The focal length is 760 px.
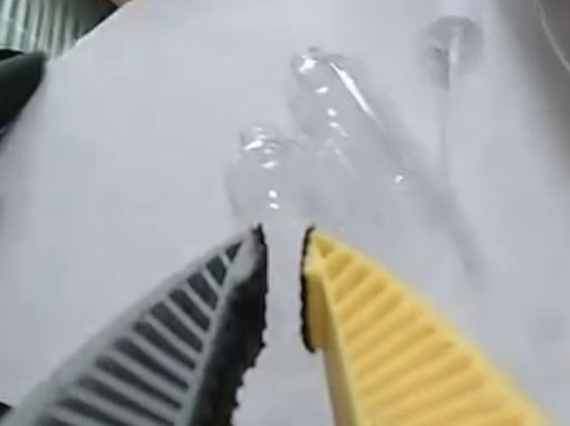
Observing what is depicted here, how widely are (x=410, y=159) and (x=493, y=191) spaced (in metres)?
0.045

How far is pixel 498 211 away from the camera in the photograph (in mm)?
290

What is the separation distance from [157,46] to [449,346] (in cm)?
44.0

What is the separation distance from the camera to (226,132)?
41.9 cm

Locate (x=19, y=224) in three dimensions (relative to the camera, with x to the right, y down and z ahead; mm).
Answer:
(-172, 7, 505)

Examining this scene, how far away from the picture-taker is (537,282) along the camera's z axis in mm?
267

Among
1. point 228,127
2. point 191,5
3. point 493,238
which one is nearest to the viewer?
point 493,238

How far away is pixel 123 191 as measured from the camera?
1.483 ft

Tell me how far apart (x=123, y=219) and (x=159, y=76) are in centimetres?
10.6

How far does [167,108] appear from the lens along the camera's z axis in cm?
46.6

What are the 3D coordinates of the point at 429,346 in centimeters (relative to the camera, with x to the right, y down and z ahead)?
(2.0, 1.8, 10.5)

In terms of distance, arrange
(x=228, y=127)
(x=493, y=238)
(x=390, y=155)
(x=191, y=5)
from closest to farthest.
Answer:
(x=493, y=238)
(x=390, y=155)
(x=228, y=127)
(x=191, y=5)

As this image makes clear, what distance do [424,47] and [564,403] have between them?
0.179 metres

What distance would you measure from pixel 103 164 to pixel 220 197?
0.382 feet

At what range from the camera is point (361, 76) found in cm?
37.3

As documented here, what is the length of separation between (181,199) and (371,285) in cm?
30.5

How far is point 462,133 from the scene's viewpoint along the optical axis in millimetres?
317

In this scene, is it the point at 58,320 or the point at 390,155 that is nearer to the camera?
the point at 390,155

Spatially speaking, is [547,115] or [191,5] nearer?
[547,115]

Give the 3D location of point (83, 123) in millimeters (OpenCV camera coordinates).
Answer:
(-136, -61, 520)

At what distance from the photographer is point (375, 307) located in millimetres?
114

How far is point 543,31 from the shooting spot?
314 mm

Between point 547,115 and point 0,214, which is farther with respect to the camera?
point 0,214
